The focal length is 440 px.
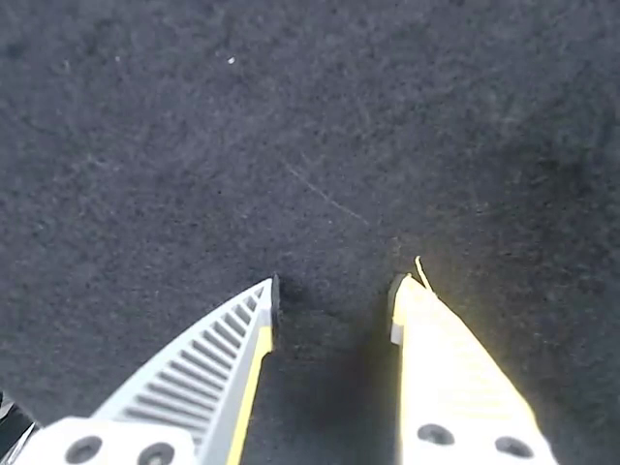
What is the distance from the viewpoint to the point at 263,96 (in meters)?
0.130

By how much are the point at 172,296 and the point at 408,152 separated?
0.302 feet

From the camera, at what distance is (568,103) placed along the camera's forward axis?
123 mm

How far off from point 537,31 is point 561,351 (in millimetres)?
100

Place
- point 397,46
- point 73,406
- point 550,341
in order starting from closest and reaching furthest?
point 397,46 < point 550,341 < point 73,406

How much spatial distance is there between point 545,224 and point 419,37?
0.219ft

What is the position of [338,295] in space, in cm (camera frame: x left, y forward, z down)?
(-1.3, 14.8, 2.3)

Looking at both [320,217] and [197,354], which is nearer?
[197,354]

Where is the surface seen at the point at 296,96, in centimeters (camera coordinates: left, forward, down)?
(0.1, 12.9, -3.8)

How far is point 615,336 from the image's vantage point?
5.62 inches

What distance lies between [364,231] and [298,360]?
2.12 inches

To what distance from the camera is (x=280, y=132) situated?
13.3 cm

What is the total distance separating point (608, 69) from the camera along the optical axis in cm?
11.9

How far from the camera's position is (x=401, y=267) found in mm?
143

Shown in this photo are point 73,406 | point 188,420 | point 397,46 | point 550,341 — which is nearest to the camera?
point 188,420

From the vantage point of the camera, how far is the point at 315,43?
0.124 metres

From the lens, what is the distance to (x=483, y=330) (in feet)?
0.480

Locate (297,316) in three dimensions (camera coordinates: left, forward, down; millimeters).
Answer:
(1, 152, 31)

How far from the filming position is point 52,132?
138mm

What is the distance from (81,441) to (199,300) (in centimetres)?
8.1

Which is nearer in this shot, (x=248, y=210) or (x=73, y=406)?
(x=248, y=210)

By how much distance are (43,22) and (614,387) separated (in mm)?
215
